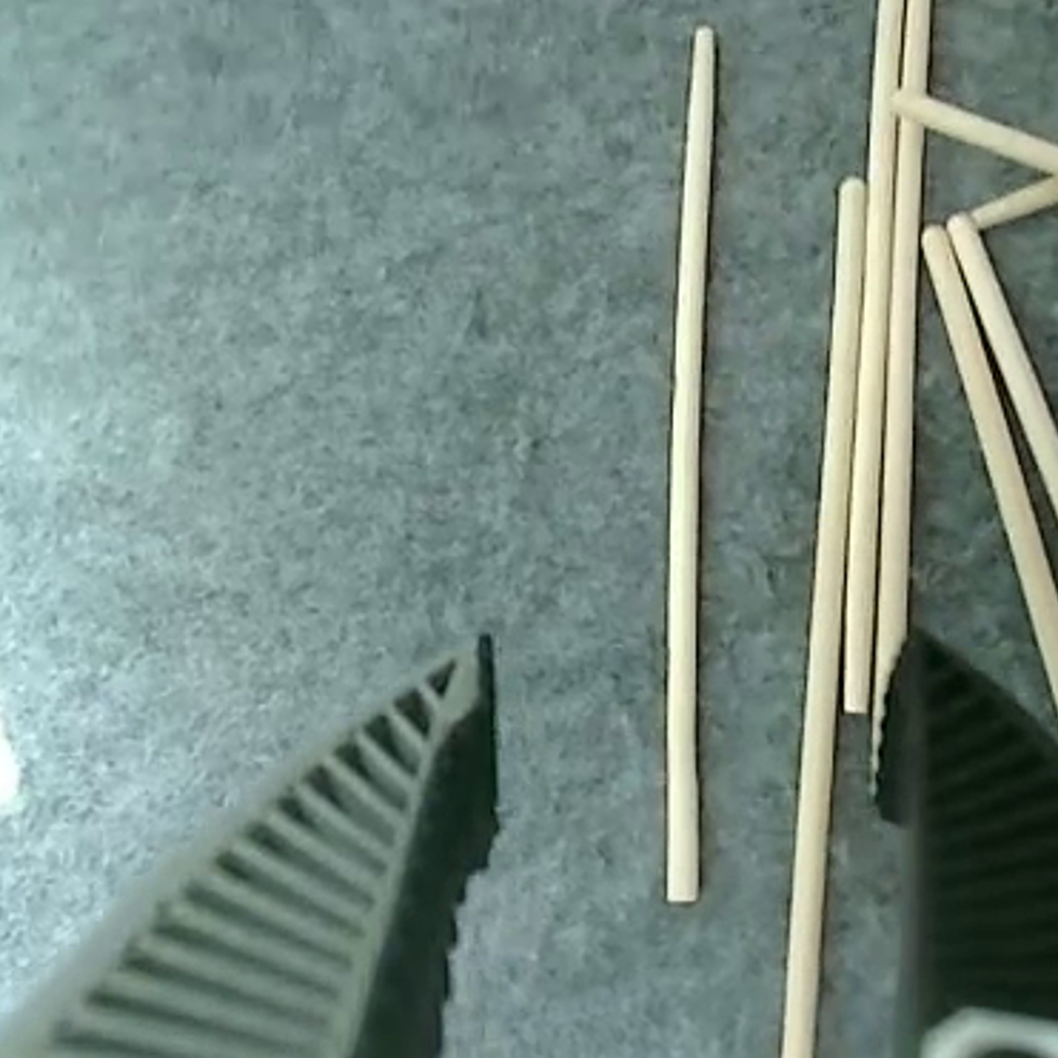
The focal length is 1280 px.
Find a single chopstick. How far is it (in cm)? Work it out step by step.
Pixel: (685, 409)
Edges: (679, 902), (696, 30)
Size in the image = √((696 − 679)² + (902 − 30)²) = 872 px
True size ≈ 19.2 cm
Distance from the camera = focal length × true size / size in the image = 1280 × 19.2 / 872 = 28.2 cm
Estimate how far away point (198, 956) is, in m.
0.087
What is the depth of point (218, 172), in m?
0.317
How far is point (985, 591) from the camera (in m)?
0.250
